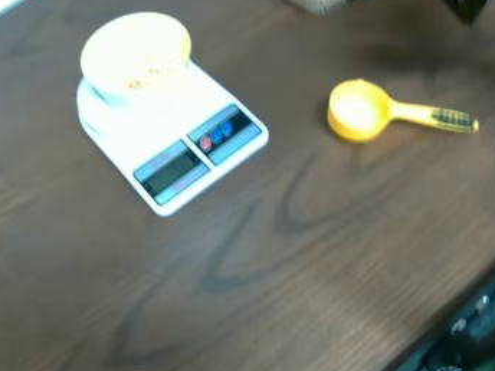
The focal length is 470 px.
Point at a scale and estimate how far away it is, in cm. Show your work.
Position in the image: (179, 135)
Opposite edges: (112, 163), (212, 79)
Span in pixels = sqrt((212 - 112)^2 + (163 - 79)^2) = 131 px
Actual span: about 15.3 cm
Distance = focal length * actual span / span in pixels = 470 * 15.3 / 131 = 54.9 cm
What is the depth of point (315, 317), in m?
0.423
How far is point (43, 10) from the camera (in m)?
0.691
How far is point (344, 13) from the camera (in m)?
0.592
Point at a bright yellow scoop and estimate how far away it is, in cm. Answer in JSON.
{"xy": [364, 108], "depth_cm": 49.6}
